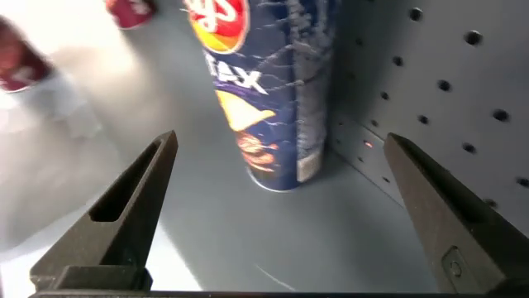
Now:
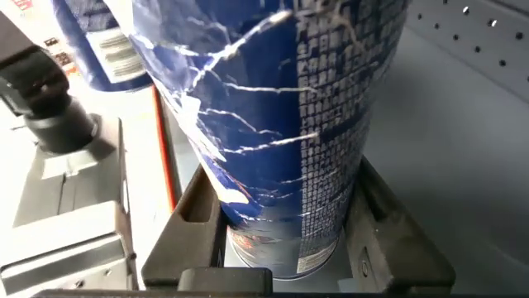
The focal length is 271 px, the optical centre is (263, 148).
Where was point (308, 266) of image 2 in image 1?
on the gripper
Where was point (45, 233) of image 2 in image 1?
out of view
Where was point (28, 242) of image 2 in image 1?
out of view
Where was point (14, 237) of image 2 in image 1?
out of view
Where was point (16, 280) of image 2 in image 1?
out of view
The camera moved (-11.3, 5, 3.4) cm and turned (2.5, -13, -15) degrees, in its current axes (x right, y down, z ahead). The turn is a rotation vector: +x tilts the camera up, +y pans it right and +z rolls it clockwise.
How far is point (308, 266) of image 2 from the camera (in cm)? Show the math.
Match in image 1: it moves with the camera, so can't triangulate
Depth by eye ~ 10.9 cm
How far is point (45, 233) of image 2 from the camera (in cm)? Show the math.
Match in image 1: out of view, so can't triangulate
Depth by eye ~ 36.7 cm
